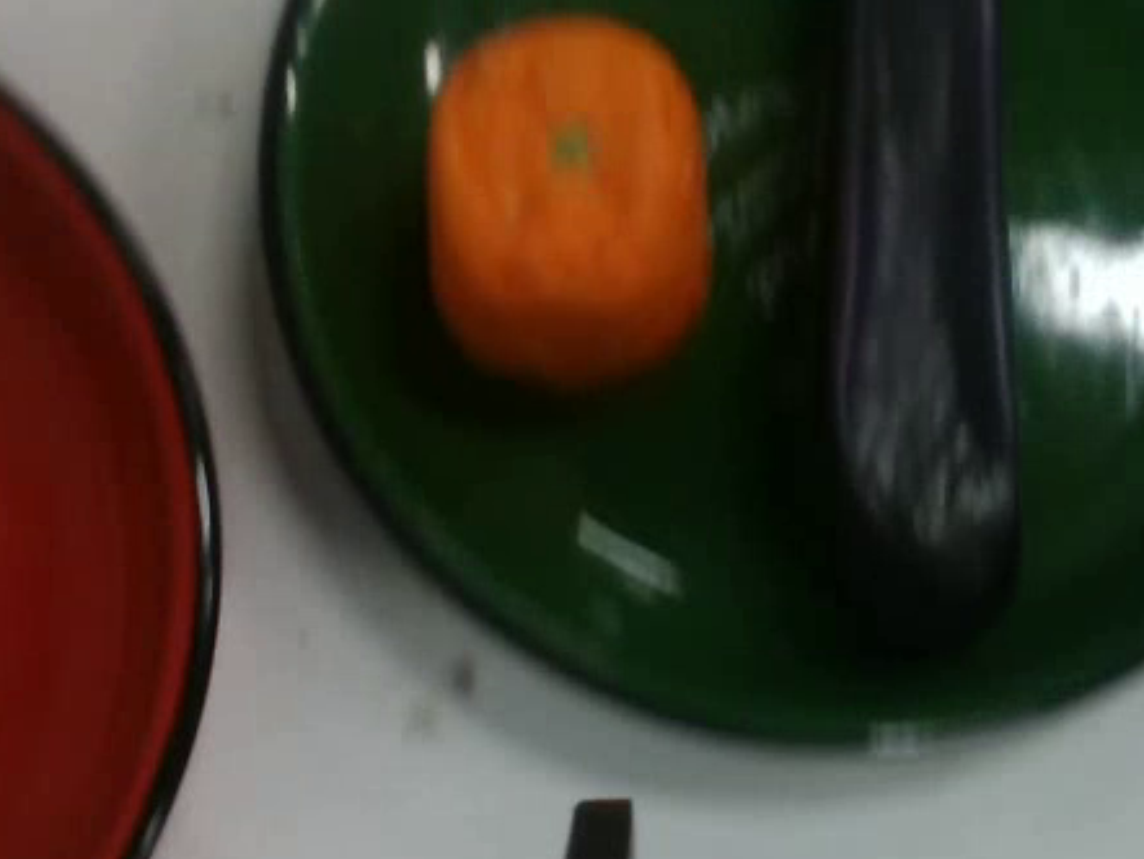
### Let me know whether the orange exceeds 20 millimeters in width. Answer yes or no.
yes

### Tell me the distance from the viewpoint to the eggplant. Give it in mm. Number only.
289

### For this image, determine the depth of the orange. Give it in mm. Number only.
277

